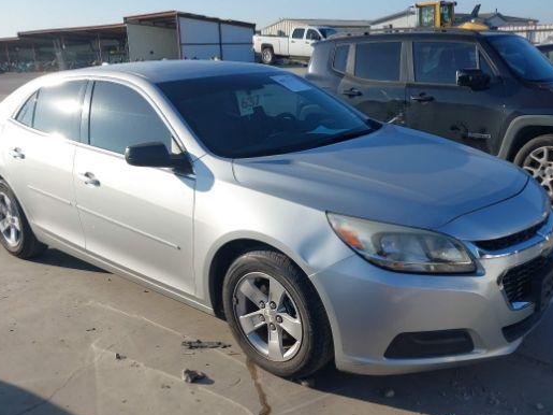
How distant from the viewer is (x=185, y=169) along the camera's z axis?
3266 mm

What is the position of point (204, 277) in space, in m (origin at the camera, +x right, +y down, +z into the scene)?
(-0.41, 0.40, 3.25)

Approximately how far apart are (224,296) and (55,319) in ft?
4.89

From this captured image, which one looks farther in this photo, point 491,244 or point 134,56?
point 134,56

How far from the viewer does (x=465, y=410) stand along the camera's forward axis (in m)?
2.81

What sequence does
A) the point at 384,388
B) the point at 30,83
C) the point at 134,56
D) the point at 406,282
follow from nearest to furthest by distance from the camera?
the point at 406,282 → the point at 384,388 → the point at 30,83 → the point at 134,56

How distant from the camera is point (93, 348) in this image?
355 centimetres

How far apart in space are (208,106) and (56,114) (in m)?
1.42

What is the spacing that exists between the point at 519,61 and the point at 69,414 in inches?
223

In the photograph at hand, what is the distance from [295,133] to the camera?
3.71 m

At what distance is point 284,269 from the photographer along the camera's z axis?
2.80m

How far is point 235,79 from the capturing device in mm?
3995

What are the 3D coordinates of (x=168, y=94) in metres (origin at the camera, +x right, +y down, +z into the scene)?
(-0.69, -0.72, 3.61)

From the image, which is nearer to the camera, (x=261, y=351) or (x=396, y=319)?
(x=396, y=319)

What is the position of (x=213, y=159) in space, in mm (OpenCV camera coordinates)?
(-360, -272, 3225)

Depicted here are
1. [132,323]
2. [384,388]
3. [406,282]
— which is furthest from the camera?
[132,323]

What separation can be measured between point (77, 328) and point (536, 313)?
284 centimetres

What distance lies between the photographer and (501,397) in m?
2.89

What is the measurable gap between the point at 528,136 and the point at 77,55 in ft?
146

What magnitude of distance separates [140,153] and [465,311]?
1.91 m

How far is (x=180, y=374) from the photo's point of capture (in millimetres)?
3229

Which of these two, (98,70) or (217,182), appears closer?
(217,182)

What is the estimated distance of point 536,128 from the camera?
5.91m
